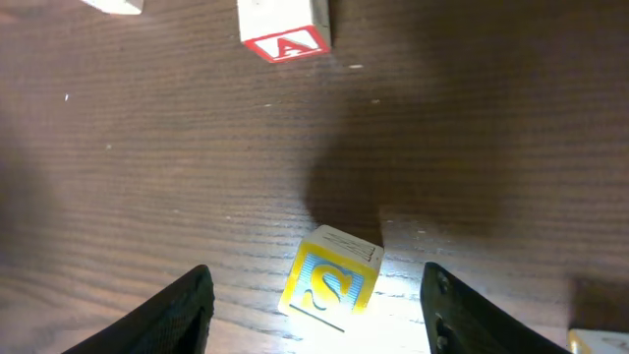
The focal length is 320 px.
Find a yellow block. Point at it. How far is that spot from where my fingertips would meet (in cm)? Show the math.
Where the fingertips would meet: at (310, 292), depth ≈ 9.5 cm
Yellow block: at (329, 285), depth ≈ 11.3 cm
Ahead = object depth - fingertip depth = 11.3 - 9.5 = 1.8 cm
Right of the fingertips ≈ 0.7 cm
Down from the fingertips ≈ 0.4 cm
Straight-line distance = √(ahead² + right² + down²) = √(1.8² + 0.7² + 0.4²) = 2.0 cm
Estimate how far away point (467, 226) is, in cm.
12.7
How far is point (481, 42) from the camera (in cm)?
12.5
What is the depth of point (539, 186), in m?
0.120
